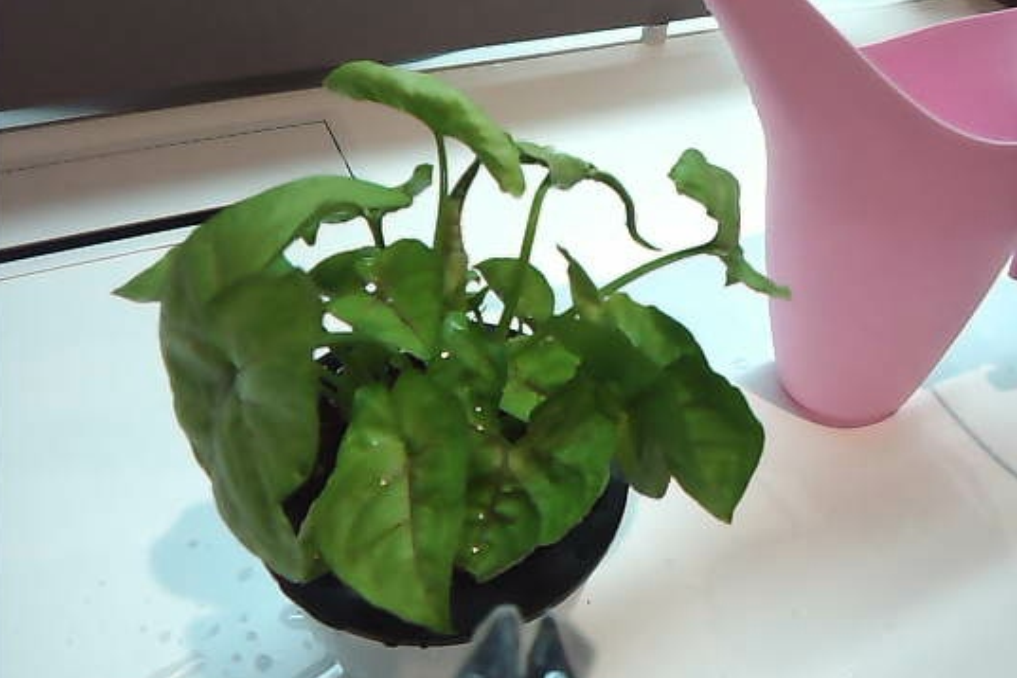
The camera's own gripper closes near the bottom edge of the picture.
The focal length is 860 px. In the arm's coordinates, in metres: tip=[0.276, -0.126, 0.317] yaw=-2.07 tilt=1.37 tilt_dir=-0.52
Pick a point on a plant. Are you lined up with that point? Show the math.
Plant: pixel (491, 425)
Spot straight below the gripper: below the image
Error right in the image ≈ -0.016 m
Error up in the image ≈ 0.104 m
Image right, in the arm's axes = (cos(yaw), sin(yaw)) = (cos(-2.07), sin(-2.07)) = (-0.479, -0.878)
Image up, in the arm's axes = (-sin(yaw), cos(yaw)) = (0.878, -0.479)
Move = error right × image right + error up × image up = -0.016 × (-0.479, -0.878) + 0.104 × (0.878, -0.479) = (0.099, -0.036) m
Goal = tip + move = (0.276, -0.126) + (0.099, -0.036) = (0.375, -0.162) m
Distance to move = √(0.099² + (-0.036)²) = 0.105 m
Lined up (within 0.02 m)? 0.105 ≥ 0.02, so no
